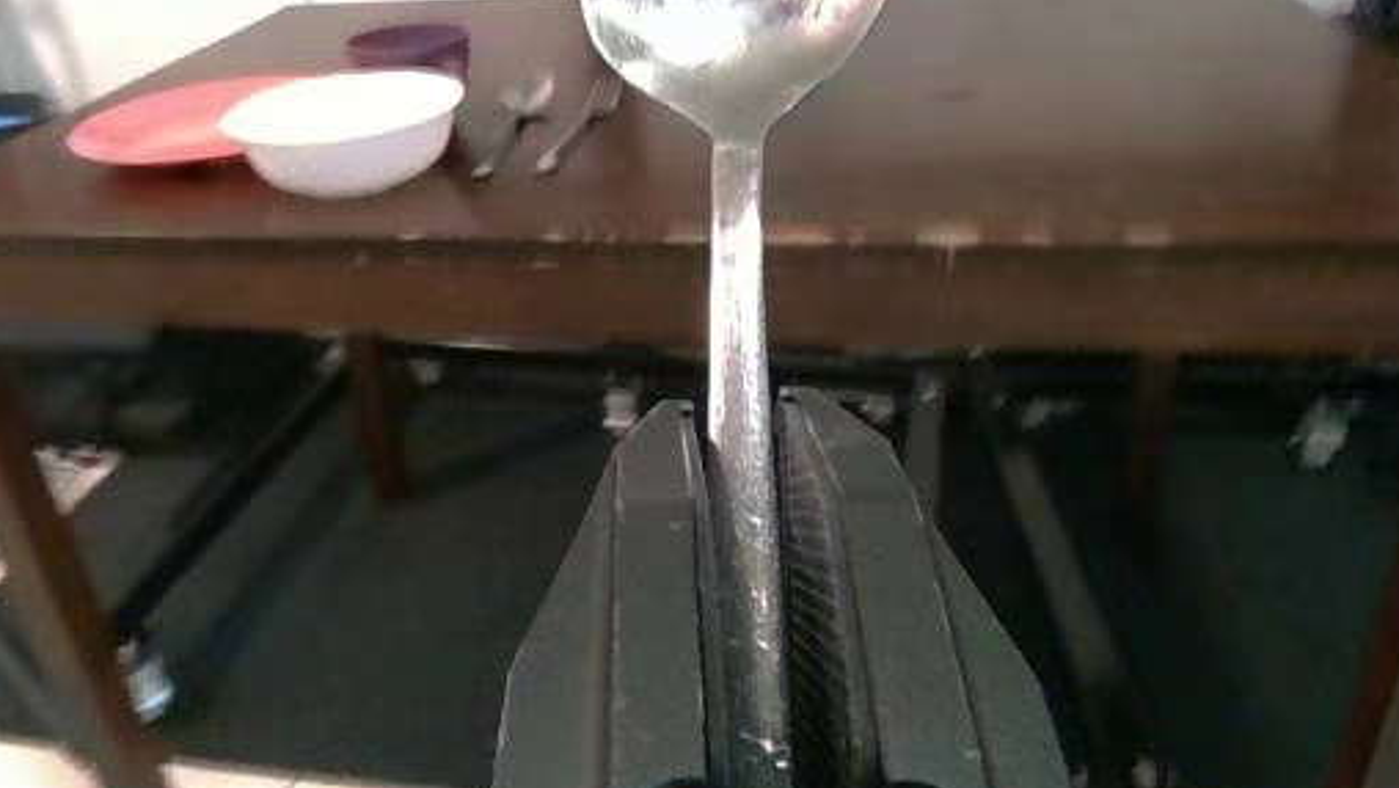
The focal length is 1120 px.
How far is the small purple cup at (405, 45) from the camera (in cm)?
85.2
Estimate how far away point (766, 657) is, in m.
0.081
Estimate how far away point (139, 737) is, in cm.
88.4
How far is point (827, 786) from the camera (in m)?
0.073
